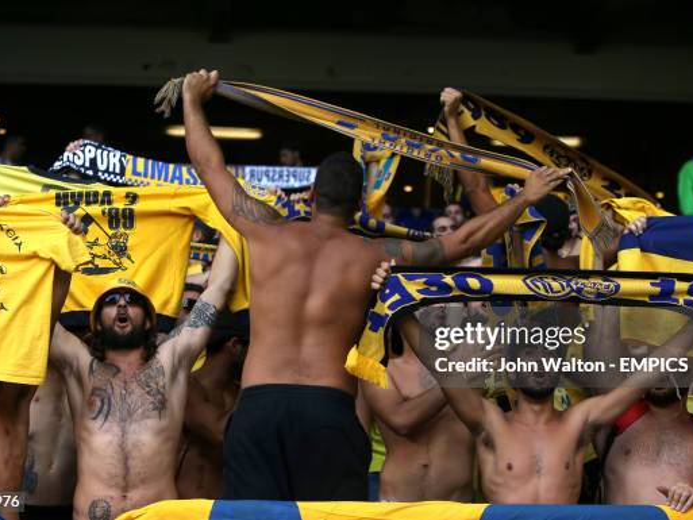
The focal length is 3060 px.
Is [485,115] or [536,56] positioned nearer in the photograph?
[485,115]

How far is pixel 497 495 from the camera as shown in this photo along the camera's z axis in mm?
13899

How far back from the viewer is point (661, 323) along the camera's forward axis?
14.1m

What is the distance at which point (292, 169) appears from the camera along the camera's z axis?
2302cm

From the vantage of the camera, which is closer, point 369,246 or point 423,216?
point 369,246

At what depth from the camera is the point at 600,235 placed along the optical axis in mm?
14993

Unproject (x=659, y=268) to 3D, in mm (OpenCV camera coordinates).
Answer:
(1531, 40, 14962)

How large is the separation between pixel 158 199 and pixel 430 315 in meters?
2.34

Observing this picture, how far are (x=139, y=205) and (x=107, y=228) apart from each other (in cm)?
21

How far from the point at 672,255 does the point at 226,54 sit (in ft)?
45.1

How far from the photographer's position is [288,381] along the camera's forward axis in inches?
504

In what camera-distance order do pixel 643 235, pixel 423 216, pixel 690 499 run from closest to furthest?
pixel 690 499, pixel 643 235, pixel 423 216

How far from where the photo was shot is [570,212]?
18.5m

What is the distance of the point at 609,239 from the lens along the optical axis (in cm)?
1511

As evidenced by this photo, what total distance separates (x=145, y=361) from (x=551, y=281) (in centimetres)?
228

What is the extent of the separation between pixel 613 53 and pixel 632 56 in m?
0.19

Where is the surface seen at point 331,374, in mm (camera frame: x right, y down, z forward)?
(-63, 484, 12914)

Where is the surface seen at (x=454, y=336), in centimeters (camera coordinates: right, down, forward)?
(49, 35, 1387)

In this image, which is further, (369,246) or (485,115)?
(485,115)

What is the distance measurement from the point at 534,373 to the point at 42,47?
1497 cm

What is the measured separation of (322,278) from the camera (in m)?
13.0

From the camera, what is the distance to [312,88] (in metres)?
28.6

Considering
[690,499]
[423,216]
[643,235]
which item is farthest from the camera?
[423,216]
